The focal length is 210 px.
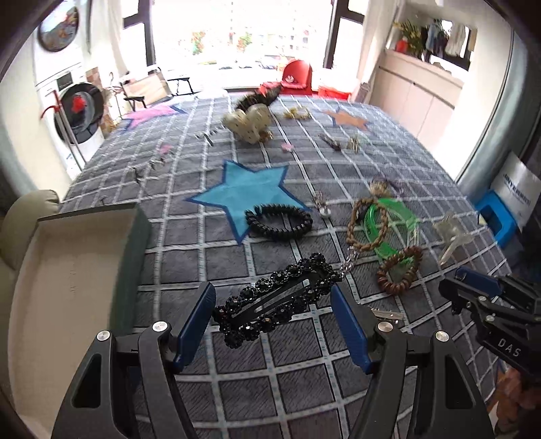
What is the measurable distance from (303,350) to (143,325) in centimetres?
13.0

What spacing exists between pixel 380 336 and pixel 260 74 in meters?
2.24

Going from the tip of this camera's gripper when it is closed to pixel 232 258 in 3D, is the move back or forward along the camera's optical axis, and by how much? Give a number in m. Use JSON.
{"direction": "forward", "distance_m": 0.052}

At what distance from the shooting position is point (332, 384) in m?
0.12

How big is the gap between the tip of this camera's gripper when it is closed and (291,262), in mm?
56

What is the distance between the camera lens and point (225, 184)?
9.47 inches

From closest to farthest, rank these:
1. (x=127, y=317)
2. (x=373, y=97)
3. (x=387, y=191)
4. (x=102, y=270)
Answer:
(x=127, y=317)
(x=102, y=270)
(x=387, y=191)
(x=373, y=97)

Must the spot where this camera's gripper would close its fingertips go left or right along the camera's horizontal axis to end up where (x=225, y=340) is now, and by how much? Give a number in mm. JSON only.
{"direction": "left", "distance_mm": 26}

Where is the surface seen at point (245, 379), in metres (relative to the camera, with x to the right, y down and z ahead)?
(-0.019, 0.107, 0.122)

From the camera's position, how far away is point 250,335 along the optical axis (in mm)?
101

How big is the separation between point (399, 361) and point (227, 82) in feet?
7.39

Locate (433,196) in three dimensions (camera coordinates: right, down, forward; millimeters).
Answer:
(268, -57, 269)

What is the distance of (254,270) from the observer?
0.18 m

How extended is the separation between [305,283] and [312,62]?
2.30 meters

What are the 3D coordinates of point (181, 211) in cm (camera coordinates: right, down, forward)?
(-9.8, -2.1, 21.1)

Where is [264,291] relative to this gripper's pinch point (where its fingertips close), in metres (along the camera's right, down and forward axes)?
(-0.004, -0.001, -0.017)

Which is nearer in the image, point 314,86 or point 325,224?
point 325,224

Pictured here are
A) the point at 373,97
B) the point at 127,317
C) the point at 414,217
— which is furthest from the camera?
the point at 373,97

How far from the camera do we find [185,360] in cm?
6.1

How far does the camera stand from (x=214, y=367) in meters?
0.12

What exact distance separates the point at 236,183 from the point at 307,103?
36.3cm

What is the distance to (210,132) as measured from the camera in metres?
0.32

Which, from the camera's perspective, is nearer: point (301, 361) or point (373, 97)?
point (301, 361)

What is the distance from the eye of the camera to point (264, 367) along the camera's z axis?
12.9 cm

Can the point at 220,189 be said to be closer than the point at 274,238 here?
No

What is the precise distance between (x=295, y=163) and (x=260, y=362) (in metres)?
0.24

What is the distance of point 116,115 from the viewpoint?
52.54 inches
